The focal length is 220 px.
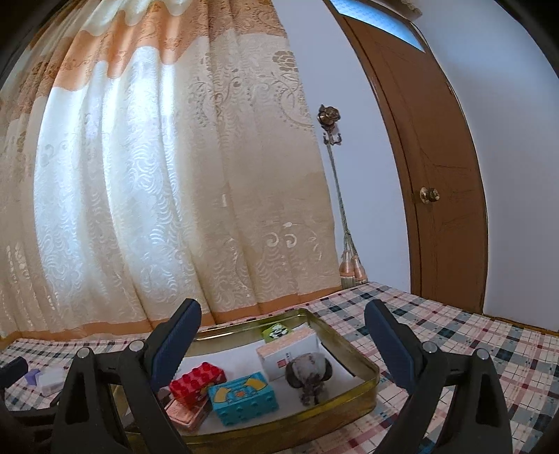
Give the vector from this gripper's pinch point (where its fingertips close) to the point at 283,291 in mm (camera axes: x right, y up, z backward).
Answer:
(2, -74, -328)

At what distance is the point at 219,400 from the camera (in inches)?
6.37

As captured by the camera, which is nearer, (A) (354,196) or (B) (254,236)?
(B) (254,236)

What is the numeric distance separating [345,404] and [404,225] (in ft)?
2.113

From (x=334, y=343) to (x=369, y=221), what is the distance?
421 mm

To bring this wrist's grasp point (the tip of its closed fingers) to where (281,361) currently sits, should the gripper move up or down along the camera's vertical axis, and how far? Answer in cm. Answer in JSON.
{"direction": "down", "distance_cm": 11.2}

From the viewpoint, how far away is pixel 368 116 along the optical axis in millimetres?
583

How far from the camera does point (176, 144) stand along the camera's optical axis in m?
0.384

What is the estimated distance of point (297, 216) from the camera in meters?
0.444

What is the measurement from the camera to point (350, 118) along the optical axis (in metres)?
0.560

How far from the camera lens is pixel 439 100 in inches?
27.83

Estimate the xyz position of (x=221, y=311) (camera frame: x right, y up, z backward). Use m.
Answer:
(-0.129, -0.152, -0.431)

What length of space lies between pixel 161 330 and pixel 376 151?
2.299 ft

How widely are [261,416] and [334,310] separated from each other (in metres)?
0.277

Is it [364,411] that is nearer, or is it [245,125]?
[364,411]

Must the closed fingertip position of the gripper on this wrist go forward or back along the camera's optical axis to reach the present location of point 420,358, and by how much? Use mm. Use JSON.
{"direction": "back", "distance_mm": 71}

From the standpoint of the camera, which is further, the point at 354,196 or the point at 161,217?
the point at 354,196

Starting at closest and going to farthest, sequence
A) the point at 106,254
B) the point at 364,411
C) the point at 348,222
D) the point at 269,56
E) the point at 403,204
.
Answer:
the point at 364,411 → the point at 106,254 → the point at 269,56 → the point at 348,222 → the point at 403,204

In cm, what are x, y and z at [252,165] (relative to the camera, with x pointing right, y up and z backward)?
(-5.9, 14.8, -40.4)

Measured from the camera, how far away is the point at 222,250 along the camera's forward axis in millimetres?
415

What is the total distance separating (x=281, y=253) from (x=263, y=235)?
2.09 inches

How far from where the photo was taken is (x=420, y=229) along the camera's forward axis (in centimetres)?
65.8

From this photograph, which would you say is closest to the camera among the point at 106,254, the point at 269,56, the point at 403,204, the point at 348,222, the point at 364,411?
the point at 364,411

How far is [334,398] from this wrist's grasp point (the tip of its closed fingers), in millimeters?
100

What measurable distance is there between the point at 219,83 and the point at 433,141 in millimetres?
858

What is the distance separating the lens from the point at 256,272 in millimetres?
438

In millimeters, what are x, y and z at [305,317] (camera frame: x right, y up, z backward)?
(39, -124, -331)
